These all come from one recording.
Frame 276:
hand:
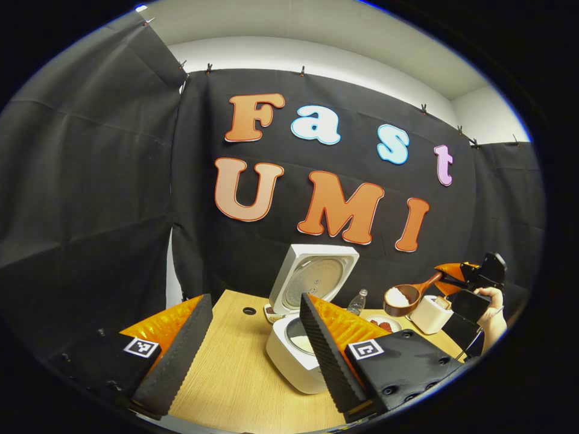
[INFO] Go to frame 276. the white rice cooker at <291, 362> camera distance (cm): 33
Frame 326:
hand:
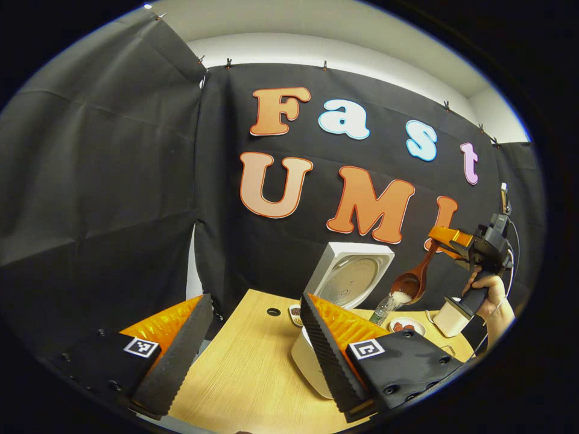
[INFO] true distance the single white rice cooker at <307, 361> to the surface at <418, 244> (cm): 73
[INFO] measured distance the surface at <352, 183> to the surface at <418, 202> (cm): 34
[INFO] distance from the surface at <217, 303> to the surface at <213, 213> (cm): 63
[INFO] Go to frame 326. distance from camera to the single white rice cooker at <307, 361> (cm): 34
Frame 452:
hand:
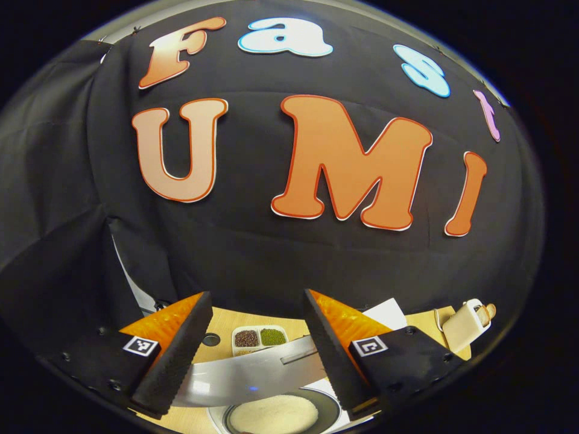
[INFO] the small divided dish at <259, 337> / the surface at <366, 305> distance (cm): 36
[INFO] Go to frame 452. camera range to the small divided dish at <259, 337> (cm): 44
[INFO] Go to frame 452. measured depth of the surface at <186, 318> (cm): 9
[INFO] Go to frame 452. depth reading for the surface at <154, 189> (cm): 44
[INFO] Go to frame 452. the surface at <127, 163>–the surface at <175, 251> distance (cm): 37
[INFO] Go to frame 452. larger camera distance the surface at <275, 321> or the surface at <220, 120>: surface at <275, 321>
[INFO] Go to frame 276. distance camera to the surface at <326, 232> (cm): 84
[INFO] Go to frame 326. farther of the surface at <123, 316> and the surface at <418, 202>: surface at <418, 202>
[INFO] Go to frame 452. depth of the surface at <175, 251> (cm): 55
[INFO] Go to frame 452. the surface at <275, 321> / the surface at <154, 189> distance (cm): 58
